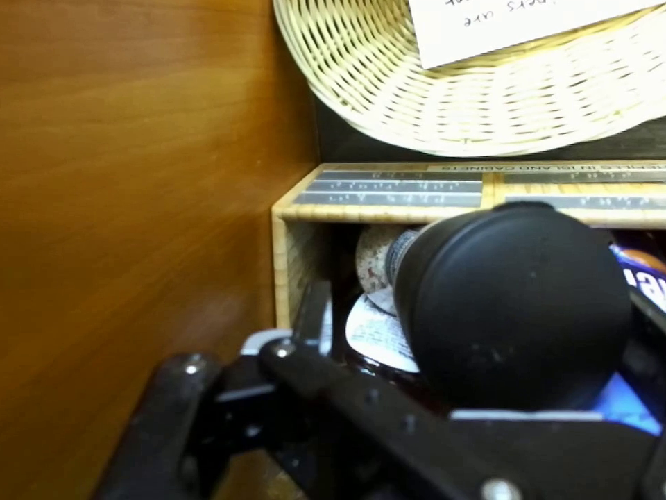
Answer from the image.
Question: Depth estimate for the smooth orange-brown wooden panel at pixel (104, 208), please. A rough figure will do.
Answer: 14 centimeters

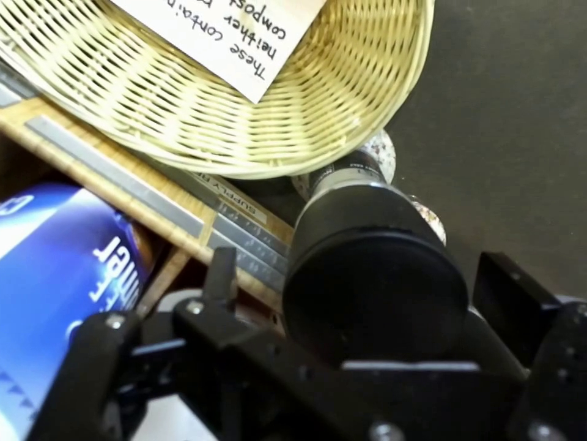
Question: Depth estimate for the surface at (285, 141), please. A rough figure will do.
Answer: 23 centimeters

